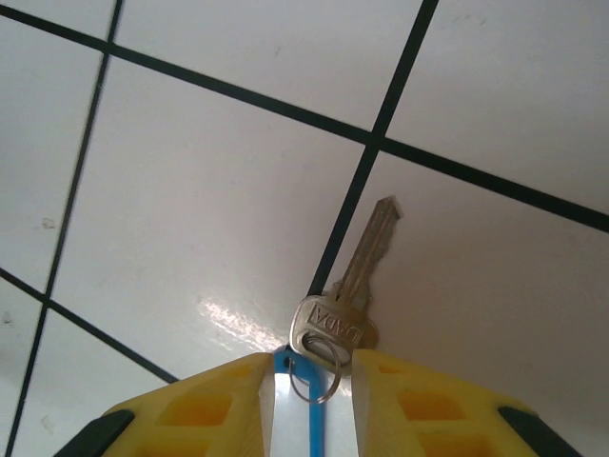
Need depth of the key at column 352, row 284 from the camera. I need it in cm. 10.8
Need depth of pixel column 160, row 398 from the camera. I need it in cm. 6.8
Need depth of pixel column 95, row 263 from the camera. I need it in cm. 13.9
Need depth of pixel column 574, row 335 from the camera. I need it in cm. 9.2
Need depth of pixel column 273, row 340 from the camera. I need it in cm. 11.8
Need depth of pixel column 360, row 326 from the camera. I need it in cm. 10.7
